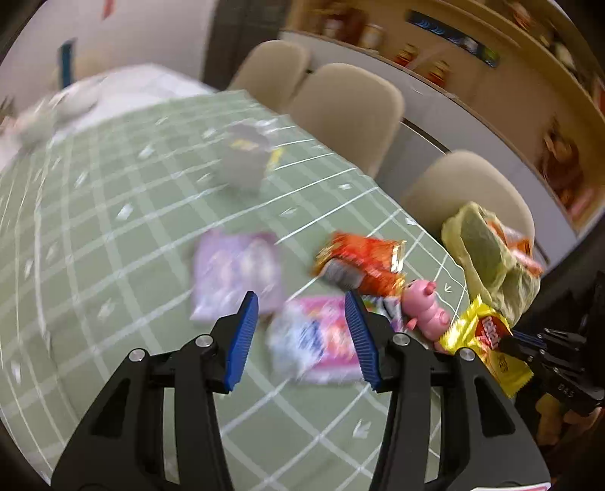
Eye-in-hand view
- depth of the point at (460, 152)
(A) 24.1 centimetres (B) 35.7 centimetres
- (B)
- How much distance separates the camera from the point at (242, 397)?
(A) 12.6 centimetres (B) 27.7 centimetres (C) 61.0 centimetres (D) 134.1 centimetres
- (A)
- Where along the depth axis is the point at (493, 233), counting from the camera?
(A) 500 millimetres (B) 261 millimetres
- (B)
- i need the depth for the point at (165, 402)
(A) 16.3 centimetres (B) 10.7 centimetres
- (B)
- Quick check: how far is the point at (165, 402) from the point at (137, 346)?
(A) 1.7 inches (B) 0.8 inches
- (A)
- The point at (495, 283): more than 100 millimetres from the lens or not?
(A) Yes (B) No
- (A)
